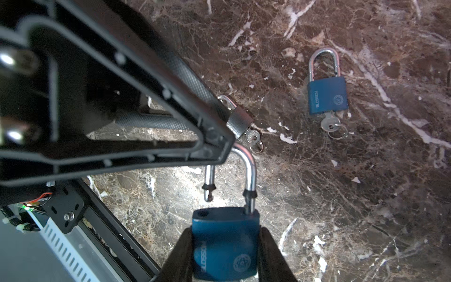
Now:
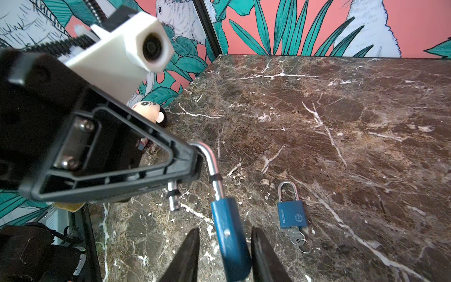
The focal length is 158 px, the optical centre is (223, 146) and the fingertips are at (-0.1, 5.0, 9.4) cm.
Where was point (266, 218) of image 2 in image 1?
[288, 104]
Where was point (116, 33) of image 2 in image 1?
out of view
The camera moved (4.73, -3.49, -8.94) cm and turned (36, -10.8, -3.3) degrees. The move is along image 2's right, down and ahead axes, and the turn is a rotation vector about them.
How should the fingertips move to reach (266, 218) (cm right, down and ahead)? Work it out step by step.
Match in image 1: (288, 104)
Lens distortion: small
Corrected for the turn = (288, 104) rotated by (-36, 10.8, 3.3) degrees = (331, 214)
Parallax in x = 331 - 266 = 65 px
Pixels from centre = 331 - 223 = 108 px
Depth = (focal length * move right - pixels from centre * move ahead) / parallax = (158 * 4.73 - 108 * (-8.94)) / 65 = (747.34 - (-965.52)) / 65 = 1712.86 / 65 = 26.4 cm
Right of the camera: about 7.0 cm
Down from the camera: about 11.3 cm
From the fingertips = (right, down, depth) - fingertips = (7.0, 11.3, 26.4) - (-0.1, 5.0, 9.4) = (7.1, 6.3, 17.0) cm
Between the fingers? no
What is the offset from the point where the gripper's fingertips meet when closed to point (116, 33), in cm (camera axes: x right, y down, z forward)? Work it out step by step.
Match in image 1: out of view, so can't triangulate
Depth by eye: about 11.3 cm
Right of the camera: about -7.7 cm
Down from the camera: about -7.6 cm
From the fingertips = (right, down, depth) - fingertips = (-7.7, -7.6, 11.3) - (-0.1, 5.0, 9.4) = (-7.6, -12.6, 1.9) cm
Between the fingers? no
